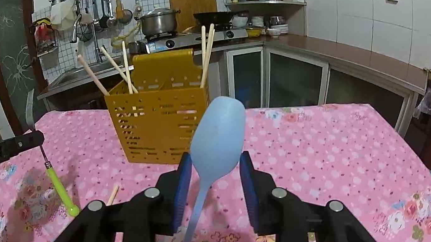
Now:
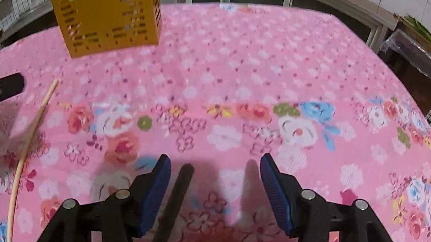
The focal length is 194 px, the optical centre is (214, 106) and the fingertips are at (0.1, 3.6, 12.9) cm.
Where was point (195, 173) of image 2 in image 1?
out of view
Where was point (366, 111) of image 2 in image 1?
[386, 220]
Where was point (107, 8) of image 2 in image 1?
[165, 131]
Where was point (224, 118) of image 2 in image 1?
out of view
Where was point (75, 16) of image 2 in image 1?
[133, 130]
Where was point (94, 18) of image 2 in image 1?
[152, 137]
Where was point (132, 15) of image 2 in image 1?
[189, 140]
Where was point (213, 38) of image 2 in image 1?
[262, 160]
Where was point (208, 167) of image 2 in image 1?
out of view
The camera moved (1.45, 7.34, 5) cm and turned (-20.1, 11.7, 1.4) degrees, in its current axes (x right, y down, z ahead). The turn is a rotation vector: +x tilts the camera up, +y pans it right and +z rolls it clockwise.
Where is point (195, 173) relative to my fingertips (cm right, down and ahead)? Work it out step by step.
In image 1: out of view, so can't triangulate
Depth by eye ≈ 13.3 cm
Right of the camera ≈ -1.4 cm
Down from the camera ≈ 4.8 cm
From the fingertips = (right, down, depth) - fingertips = (-1.4, 4.8, 13.3) - (0.1, 3.6, 12.9) = (-1.5, 1.2, 0.4) cm
If I closed now, would that point be between the fingertips? maybe
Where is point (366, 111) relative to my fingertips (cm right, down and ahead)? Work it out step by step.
In image 1: (386, 220)
Lens distortion: too large to triangulate
Depth by eye ≈ 17.6 cm
Right of the camera ≈ 18.0 cm
Down from the camera ≈ 0.6 cm
From the fingertips = (right, down, depth) - fingertips = (18.0, 0.6, 17.6) - (0.1, 3.6, 12.9) = (17.9, -3.0, 4.7) cm
If I closed now, would that point be between the fingertips? no
